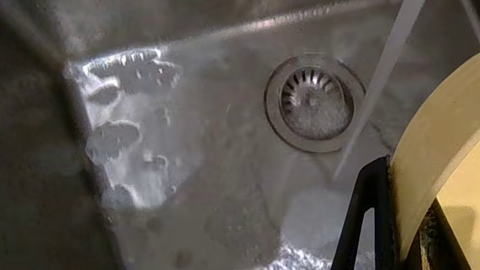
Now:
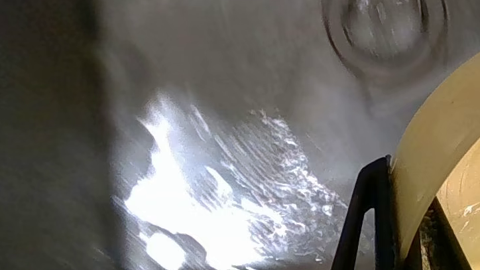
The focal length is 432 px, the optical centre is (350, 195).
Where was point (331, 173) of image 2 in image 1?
[314, 238]
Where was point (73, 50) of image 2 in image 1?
[83, 201]
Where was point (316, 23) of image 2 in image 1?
[264, 127]
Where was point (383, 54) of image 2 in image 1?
[325, 132]
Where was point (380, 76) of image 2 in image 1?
[328, 150]
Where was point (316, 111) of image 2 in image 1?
[285, 192]
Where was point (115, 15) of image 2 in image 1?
[110, 169]
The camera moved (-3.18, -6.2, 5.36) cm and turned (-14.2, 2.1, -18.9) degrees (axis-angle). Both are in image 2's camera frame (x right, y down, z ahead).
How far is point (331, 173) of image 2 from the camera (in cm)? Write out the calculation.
Match in image 1: (314, 238)
Lens distortion: small
Corrected for the turn = (314, 238) rotated by (14.2, -2.1, 18.9) degrees = (303, 115)
Parallax in y = 115 - 173 = -58 px
Pixels from centre = 115 - 195 = -80 px
Depth = (focal length * move down - pixels from centre * move ahead) / parallax = (432 * (-6.2) - (-80) * 5.36) / (-58) = (-2678.4 - (-428.8)) / (-58) = -2249.6 / (-58) = 38.8 cm
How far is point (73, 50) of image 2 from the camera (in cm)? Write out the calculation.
Match in image 1: (83, 201)
Lens distortion: small
Corrected for the turn = (83, 201) rotated by (14.2, -2.1, 18.9) degrees = (77, -5)
Parallax in y = -5 - 50 = -55 px
Pixels from centre = -5 - 195 = -200 px
Depth = (focal length * move down - pixels from centre * move ahead) / parallax = (432 * (-6.2) - (-200) * 5.36) / (-55) = (-2678.4 - (-1072)) / (-55) = -1606.4 / (-55) = 29.2 cm
